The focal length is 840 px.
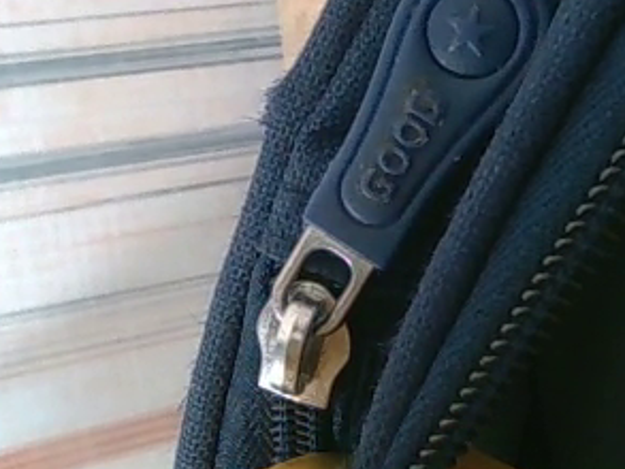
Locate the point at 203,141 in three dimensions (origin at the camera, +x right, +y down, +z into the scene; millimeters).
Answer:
(-85, -74, 665)

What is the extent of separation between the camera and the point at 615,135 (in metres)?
0.07

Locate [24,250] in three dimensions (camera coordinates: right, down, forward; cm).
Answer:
(-21.2, 1.1, 63.6)

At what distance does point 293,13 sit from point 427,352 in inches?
20.69

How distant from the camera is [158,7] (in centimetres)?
63.3

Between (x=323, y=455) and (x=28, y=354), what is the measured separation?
61.0 centimetres

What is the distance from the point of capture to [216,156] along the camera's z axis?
2.199 feet

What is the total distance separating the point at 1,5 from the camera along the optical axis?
1.960ft

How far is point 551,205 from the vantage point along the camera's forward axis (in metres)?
0.07

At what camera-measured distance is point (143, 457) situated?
0.70 meters

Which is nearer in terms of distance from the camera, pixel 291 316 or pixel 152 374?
pixel 291 316

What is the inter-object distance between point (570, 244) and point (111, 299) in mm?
623

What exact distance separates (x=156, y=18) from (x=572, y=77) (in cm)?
60.2

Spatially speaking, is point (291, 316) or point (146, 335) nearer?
point (291, 316)

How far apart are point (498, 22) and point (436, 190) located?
17 mm

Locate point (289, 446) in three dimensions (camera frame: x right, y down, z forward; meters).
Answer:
(-0.002, 0.023, 0.091)

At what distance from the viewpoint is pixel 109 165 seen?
645 mm

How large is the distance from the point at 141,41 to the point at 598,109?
1.978ft

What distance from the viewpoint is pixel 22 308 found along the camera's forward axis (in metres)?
0.65

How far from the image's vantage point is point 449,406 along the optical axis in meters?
0.07
